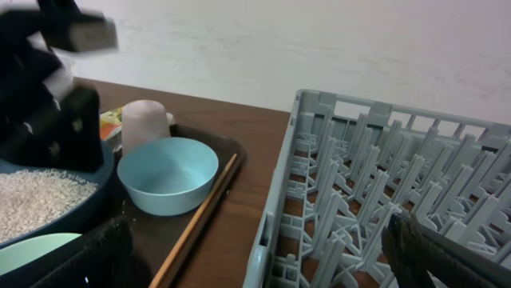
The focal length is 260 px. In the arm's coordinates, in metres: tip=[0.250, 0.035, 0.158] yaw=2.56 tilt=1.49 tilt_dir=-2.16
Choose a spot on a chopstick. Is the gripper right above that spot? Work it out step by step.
Chopstick: at (168, 271)
Where the gripper would land: below the image
Offset right in the image ≈ -0.069 m
Offset up in the image ≈ 0.086 m
Image right, in the arm's axes = (cos(yaw), sin(yaw)) = (cos(2.56), sin(2.56)) = (-0.836, 0.549)
Image up, in the arm's axes = (-sin(yaw), cos(yaw)) = (-0.549, -0.836)
Move = offset right × image right + offset up × image up = -0.069 × (-0.836, 0.549) + 0.086 × (-0.549, -0.836) = (0.010, -0.110) m
Target = tip + move = (0.250, 0.035) + (0.010, -0.110) = (0.260, -0.075) m
Distance to move = √(0.010² + (-0.110)²) = 0.110 m
Lined up (within 0.02 m)? 0.110 ≥ 0.02, so no
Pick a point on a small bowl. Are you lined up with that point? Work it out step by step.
Small bowl: at (168, 168)
Where the gripper would land: below the image
Offset right in the image ≈ -0.114 m
Offset up in the image ≈ 0.240 m
Image right, in the arm's axes = (cos(yaw), sin(yaw)) = (cos(2.56), sin(2.56)) = (-0.836, 0.549)
Image up, in the arm's axes = (-sin(yaw), cos(yaw)) = (-0.549, -0.836)
Move = offset right × image right + offset up × image up = -0.114 × (-0.836, 0.549) + 0.240 × (-0.549, -0.836) = (-0.036, -0.263) m
Target = tip + move = (0.250, 0.035) + (-0.036, -0.263) = (0.214, -0.228) m
Distance to move = √((-0.036)² + (-0.263)²) = 0.265 m
Lined up (within 0.02 m)? 0.265 ≥ 0.02, so no
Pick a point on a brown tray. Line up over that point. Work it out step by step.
Brown tray: at (156, 230)
Where the gripper would land: below the image
Offset right in the image ≈ -0.095 m
Offset up in the image ≈ 0.134 m
Image right, in the arm's axes = (cos(yaw), sin(yaw)) = (cos(2.56), sin(2.56)) = (-0.836, 0.549)
Image up, in the arm's axes = (-sin(yaw), cos(yaw)) = (-0.549, -0.836)
Move = offset right × image right + offset up × image up = -0.095 × (-0.836, 0.549) + 0.134 × (-0.549, -0.836) = (0.006, -0.164) m
Target = tip + move = (0.250, 0.035) + (0.006, -0.164) = (0.256, -0.129) m
Distance to move = √(0.006² + (-0.164)²) = 0.164 m
Already lined up (within 0.02 m)? 0.164 ≥ 0.02, so no
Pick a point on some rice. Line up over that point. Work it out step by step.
Rice: at (40, 193)
Where the gripper would land: below the image
Offset right in the image ≈ -0.242 m
Offset up in the image ≈ 0.168 m
Image right, in the arm's axes = (cos(yaw), sin(yaw)) = (cos(2.56), sin(2.56)) = (-0.836, 0.549)
Image up, in the arm's axes = (-sin(yaw), cos(yaw)) = (-0.549, -0.836)
Move = offset right × image right + offset up × image up = -0.242 × (-0.836, 0.549) + 0.168 × (-0.549, -0.836) = (0.110, -0.273) m
Target = tip + move = (0.250, 0.035) + (0.110, -0.273) = (0.360, -0.238) m
Distance to move = √(0.110² + (-0.273)²) = 0.294 m
Already lined up (within 0.02 m)? 0.294 ≥ 0.02, so no
